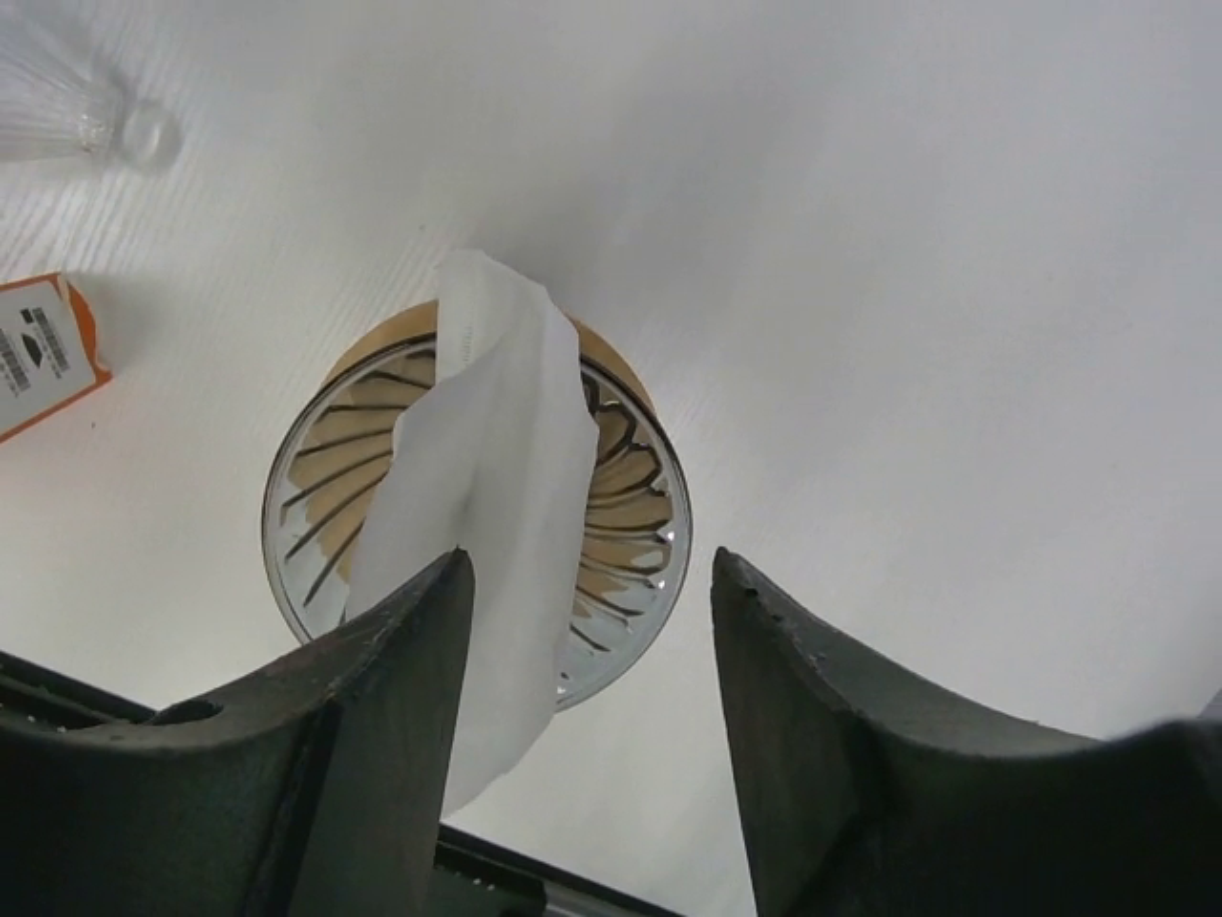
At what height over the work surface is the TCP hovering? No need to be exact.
24 centimetres
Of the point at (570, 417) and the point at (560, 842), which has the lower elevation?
The point at (560, 842)
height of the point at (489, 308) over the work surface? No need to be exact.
23 centimetres
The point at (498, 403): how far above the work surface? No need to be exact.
23 centimetres
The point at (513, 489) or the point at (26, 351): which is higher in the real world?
The point at (513, 489)
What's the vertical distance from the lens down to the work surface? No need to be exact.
38 centimetres
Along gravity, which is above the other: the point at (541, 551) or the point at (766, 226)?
The point at (541, 551)
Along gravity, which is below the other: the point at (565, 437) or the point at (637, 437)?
The point at (637, 437)
